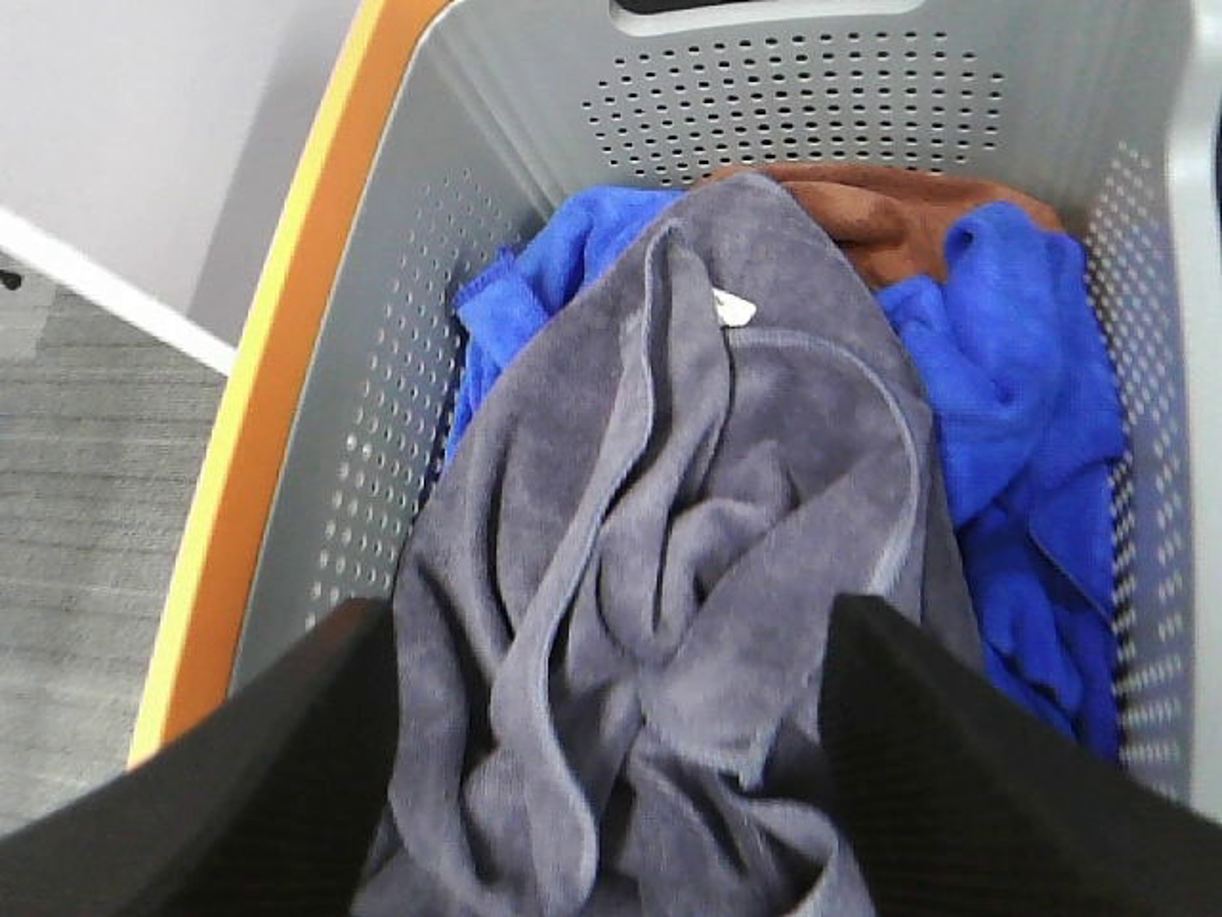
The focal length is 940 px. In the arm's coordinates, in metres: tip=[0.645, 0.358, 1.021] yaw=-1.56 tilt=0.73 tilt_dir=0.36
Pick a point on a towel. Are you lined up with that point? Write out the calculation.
Towel: at (764, 421)
Spot straight below the gripper: (762, 700)
Gap right in the image: about 0.003 m
Gap up in the image: about 0.091 m
Image right, in the arm's axes = (cos(yaw), sin(yaw)) = (cos(-1.56), sin(-1.56)) = (0.011, -1.000)
Image up, in the arm's axes = (-sin(yaw), cos(yaw)) = (1.000, 0.011)
Move = gap right * image right + gap up * image up = 0.003 * (0.011, -1.000) + 0.091 * (1.000, 0.011) = (0.091, -0.002) m
Target = tip + move = (0.645, 0.358) + (0.091, -0.002) = (0.736, 0.356) m
Length of the move = sqrt(0.091^2 + (-0.002)^2) = 0.091 m
Lined up (within 0.02 m)? 0.091 >= 0.02, so no
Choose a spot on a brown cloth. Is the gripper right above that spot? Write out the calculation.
Brown cloth: at (898, 201)
Spot straight below the gripper: (762, 700)
Gap right in the image: about 0.056 m
Gap up in the image: about 0.206 m
Image right, in the arm's axes = (cos(yaw), sin(yaw)) = (cos(-1.56), sin(-1.56)) = (0.011, -1.000)
Image up, in the arm's axes = (-sin(yaw), cos(yaw)) = (1.000, 0.011)
Move = gap right * image right + gap up * image up = 0.056 * (0.011, -1.000) + 0.206 * (1.000, 0.011) = (0.207, -0.054) m
Target = tip + move = (0.645, 0.358) + (0.207, -0.054) = (0.852, 0.304) m
Length of the move = sqrt(0.207^2 + (-0.054)^2) = 0.214 m
Lined up (within 0.02 m)? 0.214 >= 0.02, so no
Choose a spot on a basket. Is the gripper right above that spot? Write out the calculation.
Basket: at (802, 96)
Spot straight below the gripper: (762, 700)
Gap right in the image: about 0.022 m
Gap up in the image: about 0.236 m
Image right, in the arm's axes = (cos(yaw), sin(yaw)) = (cos(-1.56), sin(-1.56)) = (0.011, -1.000)
Image up, in the arm's axes = (-sin(yaw), cos(yaw)) = (1.000, 0.011)
Move = gap right * image right + gap up * image up = 0.022 * (0.011, -1.000) + 0.236 * (1.000, 0.011) = (0.236, -0.019) m
Target = tip + move = (0.645, 0.358) + (0.236, -0.019) = (0.881, 0.339) m
Length of the move = sqrt(0.236^2 + (-0.019)^2) = 0.237 m
Lined up (within 0.02 m)? 0.237 >= 0.02, so no
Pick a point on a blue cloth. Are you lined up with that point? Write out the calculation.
Blue cloth: at (1032, 383)
Spot straight below the gripper: (762, 700)
Gap right in the image: about 0.090 m
Gap up in the image: about 0.103 m
Image right, in the arm's axes = (cos(yaw), sin(yaw)) = (cos(-1.56), sin(-1.56)) = (0.011, -1.000)
Image up, in the arm's axes = (-sin(yaw), cos(yaw)) = (1.000, 0.011)
Move = gap right * image right + gap up * image up = 0.090 * (0.011, -1.000) + 0.103 * (1.000, 0.011) = (0.104, -0.089) m
Target = tip + move = (0.645, 0.358) + (0.104, -0.089) = (0.749, 0.269) m
Length of the move = sqrt(0.104^2 + (-0.089)^2) = 0.137 m
Lined up (within 0.02 m)? 0.137 >= 0.02, so no
